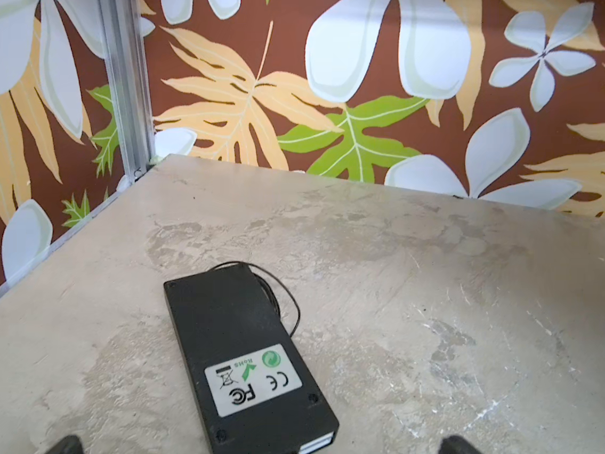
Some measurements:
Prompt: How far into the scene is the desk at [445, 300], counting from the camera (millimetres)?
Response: 320 mm or so.

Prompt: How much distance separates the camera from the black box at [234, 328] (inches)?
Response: Its depth is about 9.0 in.

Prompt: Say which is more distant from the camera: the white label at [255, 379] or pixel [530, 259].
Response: That would be pixel [530, 259].

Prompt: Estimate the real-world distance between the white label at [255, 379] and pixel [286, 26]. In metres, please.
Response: Straight line: 0.389 m.

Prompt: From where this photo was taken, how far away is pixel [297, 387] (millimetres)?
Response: The camera is 200 mm from pixel [297, 387].

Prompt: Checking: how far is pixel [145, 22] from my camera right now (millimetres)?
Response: It's 456 mm away.

